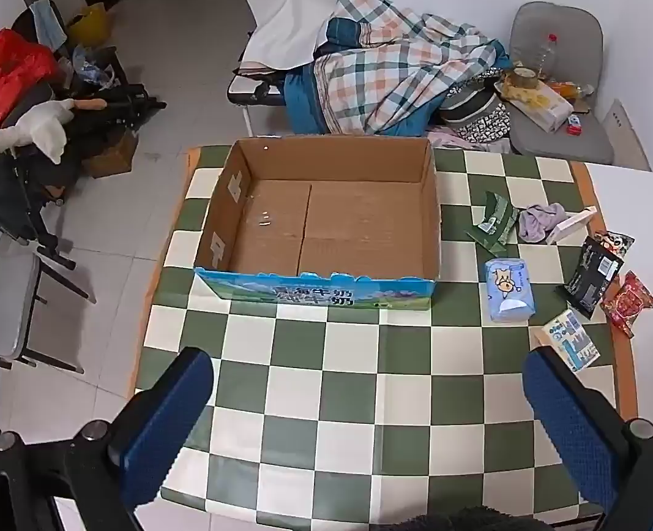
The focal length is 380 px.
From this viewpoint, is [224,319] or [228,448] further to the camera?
[224,319]

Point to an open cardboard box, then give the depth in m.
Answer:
(322, 221), 0.648 m

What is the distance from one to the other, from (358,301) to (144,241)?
1.384 meters

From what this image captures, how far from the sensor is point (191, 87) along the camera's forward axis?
2093 millimetres

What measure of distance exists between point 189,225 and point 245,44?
2.178 m

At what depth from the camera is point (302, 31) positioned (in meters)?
1.202

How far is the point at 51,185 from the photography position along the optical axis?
155.9 cm

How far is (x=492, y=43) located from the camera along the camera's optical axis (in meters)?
1.030

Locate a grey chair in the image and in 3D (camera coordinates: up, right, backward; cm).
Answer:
[564, 33], at (82.7, 84.1, -95.2)

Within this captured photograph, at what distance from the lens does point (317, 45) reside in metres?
1.140

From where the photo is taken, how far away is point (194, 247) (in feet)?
2.175

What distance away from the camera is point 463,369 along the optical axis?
519mm

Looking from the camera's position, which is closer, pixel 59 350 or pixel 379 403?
pixel 379 403

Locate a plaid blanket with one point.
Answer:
(394, 73)

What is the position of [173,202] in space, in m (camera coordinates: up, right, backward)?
(0.288, -0.739, -1.674)

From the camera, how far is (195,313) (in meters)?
0.606

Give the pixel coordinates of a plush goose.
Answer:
[34,130]

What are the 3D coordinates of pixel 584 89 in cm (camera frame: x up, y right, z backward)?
(66.1, 97.1, -106.0)

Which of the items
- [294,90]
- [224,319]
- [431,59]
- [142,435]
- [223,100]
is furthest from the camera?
[223,100]

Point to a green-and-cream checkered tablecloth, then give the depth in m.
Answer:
[351, 409], 0.515 m

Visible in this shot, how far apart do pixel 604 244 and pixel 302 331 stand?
543mm

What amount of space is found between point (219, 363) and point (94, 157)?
1.779 metres
